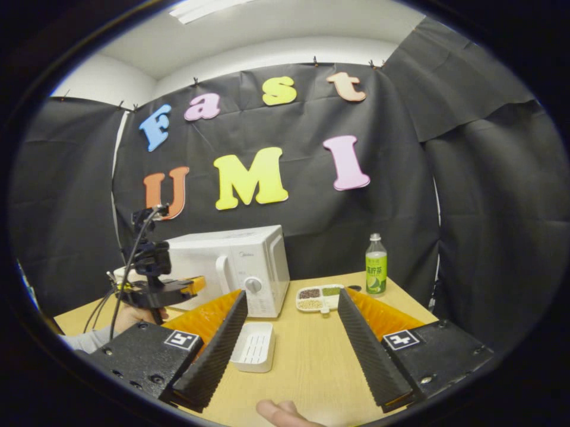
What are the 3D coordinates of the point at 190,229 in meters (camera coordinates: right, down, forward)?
(-0.477, 0.089, 0.877)

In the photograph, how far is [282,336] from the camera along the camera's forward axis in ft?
1.159

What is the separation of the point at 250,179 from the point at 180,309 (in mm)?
695

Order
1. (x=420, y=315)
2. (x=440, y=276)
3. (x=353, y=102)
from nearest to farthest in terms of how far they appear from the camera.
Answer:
(x=420, y=315)
(x=440, y=276)
(x=353, y=102)

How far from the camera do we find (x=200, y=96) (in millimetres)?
888

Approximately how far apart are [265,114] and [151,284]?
3.217 feet

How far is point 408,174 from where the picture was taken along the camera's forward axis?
0.759m

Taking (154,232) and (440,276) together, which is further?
(154,232)

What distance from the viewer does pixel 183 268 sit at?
0.450 metres

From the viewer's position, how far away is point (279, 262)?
1.868ft

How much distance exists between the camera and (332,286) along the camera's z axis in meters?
0.599

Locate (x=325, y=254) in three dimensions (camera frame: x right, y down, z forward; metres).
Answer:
(0.183, 0.210, 0.821)

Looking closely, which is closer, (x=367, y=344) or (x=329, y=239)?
(x=367, y=344)

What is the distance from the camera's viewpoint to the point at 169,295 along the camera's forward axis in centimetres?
25.4

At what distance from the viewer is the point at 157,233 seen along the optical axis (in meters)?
0.858

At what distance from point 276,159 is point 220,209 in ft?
1.256

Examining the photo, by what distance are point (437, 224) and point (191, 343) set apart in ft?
3.366

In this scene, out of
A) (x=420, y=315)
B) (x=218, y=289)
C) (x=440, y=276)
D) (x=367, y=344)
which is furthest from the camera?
(x=440, y=276)

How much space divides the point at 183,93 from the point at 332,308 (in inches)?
58.27

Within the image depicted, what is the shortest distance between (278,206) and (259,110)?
61.8 centimetres

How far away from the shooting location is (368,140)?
80.0cm

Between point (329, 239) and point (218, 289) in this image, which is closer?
point (218, 289)

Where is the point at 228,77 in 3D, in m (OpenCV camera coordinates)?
(-0.375, -1.024, 0.909)
